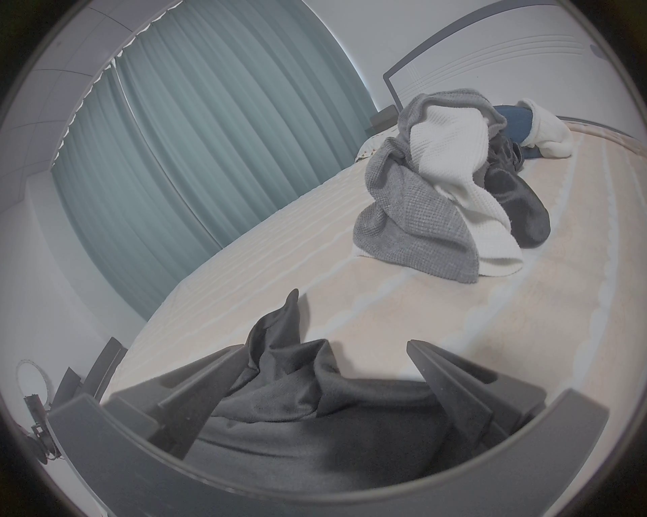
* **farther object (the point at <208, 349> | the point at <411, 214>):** The point at <208, 349>.
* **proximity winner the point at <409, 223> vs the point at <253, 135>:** The point at <409, 223>.
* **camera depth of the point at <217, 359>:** 7 cm.
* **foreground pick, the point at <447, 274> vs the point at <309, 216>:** The point at <447, 274>.
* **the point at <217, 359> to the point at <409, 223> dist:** 16 cm.
